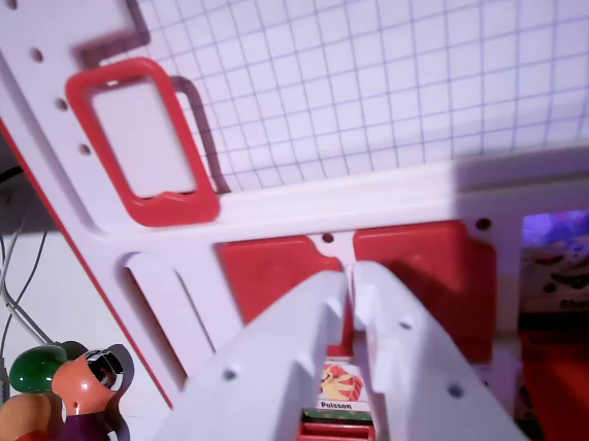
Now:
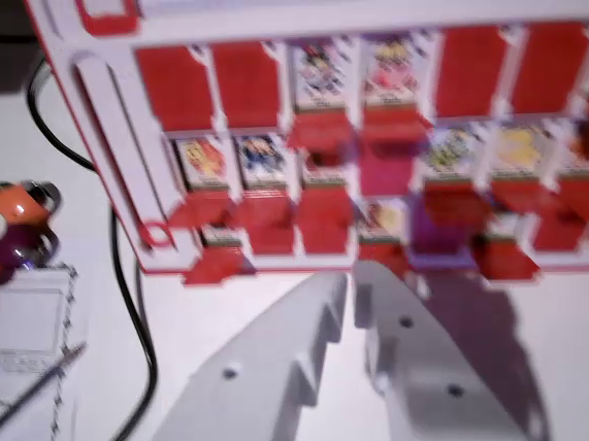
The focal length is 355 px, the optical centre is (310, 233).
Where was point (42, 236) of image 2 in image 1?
[108, 429]
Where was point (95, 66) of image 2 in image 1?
[155, 270]
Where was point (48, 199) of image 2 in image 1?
[117, 375]
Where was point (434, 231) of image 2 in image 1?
out of view
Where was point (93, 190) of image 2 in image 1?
hidden
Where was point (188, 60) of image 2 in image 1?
[309, 256]
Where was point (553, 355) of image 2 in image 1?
out of view
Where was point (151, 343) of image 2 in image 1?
out of view
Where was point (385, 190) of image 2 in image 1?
out of view
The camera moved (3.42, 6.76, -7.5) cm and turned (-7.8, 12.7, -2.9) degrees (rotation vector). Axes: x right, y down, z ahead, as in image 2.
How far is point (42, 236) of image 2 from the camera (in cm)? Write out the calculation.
Same point in image 1: (108, 429)
Lens distortion: small
With the camera's turn undone = (108, 429) rotated by (7.8, -12.7, 2.9) degrees = (-4, 384)
Disparity in y = 384 - 236 = 148 px
Pixels from centre = 384 - 233 = 151 px
Depth = (focal length × move down - pixels from centre × move ahead) / disparity = (355 × 6.76 - 151 × (-7.5)) / 148 = (2399.8 - (-1132.5)) / 148 = 3532.3 / 148 = 23.9 cm
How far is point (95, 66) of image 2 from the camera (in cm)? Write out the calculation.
Same point in image 1: (155, 270)
Lens distortion: small
With the camera's turn undone = (155, 270) rotated by (7.8, -12.7, 2.9) degrees = (49, 212)
Disparity in y = 212 - 66 = 146 px
Pixels from centre = 212 - 233 = -21 px
Depth = (focal length × move down - pixels from centre × move ahead) / disparity = (355 × 6.76 - (-21) × (-7.5)) / 146 = (2399.8 - 157.5) / 146 = 2242.3 / 146 = 15.4 cm
